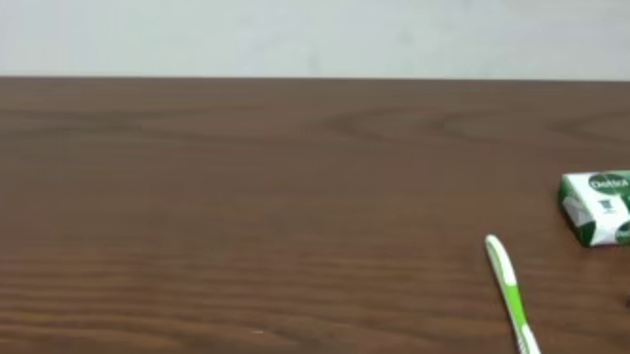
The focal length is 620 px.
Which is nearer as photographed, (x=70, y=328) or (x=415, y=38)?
(x=70, y=328)

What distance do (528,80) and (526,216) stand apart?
0.241 m

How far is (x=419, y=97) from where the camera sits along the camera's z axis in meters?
0.573

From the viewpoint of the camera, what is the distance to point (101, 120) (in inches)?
21.96

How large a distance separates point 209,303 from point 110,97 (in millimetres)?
315

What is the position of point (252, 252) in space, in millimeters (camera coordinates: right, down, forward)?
(-37, 47, 391)

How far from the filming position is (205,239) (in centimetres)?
40.5

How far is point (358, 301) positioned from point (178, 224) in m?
0.142

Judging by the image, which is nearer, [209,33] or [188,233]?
[188,233]

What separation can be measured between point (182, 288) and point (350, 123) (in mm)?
226

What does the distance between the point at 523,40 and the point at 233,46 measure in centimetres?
28.2

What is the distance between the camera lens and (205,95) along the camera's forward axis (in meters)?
0.593

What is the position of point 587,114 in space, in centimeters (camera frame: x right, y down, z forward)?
(24.8, -5.7, 53.3)

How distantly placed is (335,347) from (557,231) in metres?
0.172

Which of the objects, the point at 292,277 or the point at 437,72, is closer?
the point at 292,277

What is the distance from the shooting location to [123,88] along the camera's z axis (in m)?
0.617

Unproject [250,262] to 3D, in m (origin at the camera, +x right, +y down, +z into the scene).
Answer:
(-0.038, 0.052, 0.382)

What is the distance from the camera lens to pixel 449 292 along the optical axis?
349 millimetres

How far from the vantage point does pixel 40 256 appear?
399 millimetres

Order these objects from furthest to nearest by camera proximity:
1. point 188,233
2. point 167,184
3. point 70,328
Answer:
point 167,184 > point 188,233 > point 70,328

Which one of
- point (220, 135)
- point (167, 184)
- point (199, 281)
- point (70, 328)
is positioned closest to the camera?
point (70, 328)

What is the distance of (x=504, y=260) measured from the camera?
0.354 metres

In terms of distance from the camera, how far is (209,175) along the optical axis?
47.2 centimetres
